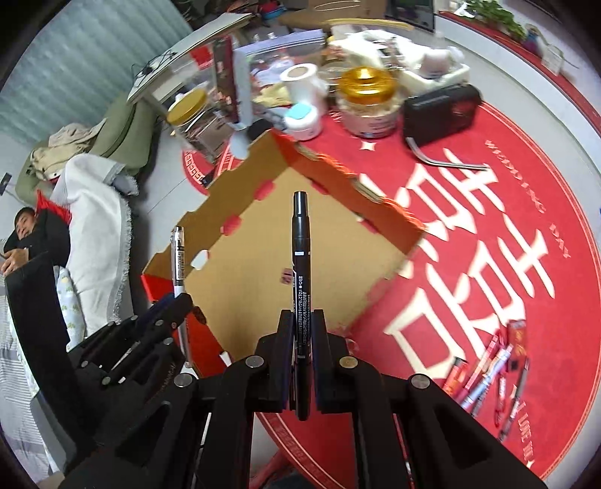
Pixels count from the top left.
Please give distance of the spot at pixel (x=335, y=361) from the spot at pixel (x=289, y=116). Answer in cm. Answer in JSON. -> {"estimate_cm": 37.8}
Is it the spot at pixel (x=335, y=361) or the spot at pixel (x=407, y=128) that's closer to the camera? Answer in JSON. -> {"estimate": "spot at pixel (x=335, y=361)"}
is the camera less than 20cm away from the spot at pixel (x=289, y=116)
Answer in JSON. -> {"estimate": false}
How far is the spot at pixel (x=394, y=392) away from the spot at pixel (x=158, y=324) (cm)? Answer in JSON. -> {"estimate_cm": 15.5}
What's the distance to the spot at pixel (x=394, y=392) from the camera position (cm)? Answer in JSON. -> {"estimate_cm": 6.4}
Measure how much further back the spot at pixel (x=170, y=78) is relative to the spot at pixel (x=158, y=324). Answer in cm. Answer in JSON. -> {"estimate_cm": 63.1}
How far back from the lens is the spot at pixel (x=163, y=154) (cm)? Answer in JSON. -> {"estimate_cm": 130.4}
